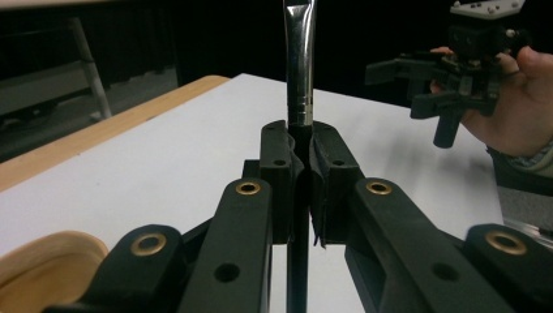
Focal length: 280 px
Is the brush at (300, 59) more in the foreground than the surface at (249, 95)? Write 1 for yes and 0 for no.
1

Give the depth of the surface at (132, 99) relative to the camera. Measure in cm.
Roughly 202.0 centimeters

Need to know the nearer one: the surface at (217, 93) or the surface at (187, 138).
The surface at (187, 138)

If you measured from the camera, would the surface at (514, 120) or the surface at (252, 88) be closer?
The surface at (514, 120)

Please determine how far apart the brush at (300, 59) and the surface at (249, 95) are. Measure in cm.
Roughly 48.8 centimeters

